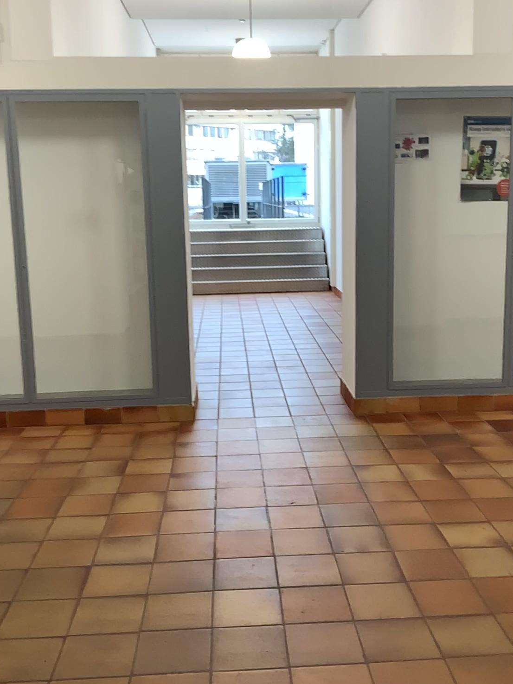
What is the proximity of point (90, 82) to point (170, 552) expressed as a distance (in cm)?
295

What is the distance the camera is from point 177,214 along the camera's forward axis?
485cm

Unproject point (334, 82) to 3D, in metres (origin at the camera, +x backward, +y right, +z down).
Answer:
(-4.73, 0.51, -1.69)

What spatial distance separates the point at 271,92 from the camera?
15.8ft

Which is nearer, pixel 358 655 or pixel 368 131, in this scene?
pixel 358 655

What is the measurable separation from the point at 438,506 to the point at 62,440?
2350mm

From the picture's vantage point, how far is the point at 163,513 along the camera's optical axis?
11.8 ft

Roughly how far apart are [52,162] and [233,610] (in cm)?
326

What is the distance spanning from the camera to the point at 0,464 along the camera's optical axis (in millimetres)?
4257

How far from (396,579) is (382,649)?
1.53 feet

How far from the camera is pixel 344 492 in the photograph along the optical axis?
12.4 feet

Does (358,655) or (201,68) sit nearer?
(358,655)

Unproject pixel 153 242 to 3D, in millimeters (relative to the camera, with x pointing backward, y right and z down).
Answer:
(-4871, -681, -658)

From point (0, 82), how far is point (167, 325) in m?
1.84

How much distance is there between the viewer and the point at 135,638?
2.59 meters

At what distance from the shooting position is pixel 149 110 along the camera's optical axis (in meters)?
4.73

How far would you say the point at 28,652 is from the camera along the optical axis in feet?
8.31

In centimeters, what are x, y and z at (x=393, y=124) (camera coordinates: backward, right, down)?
(-483, 91, -145)

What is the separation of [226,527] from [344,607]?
32.8 inches

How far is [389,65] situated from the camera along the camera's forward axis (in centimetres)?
478
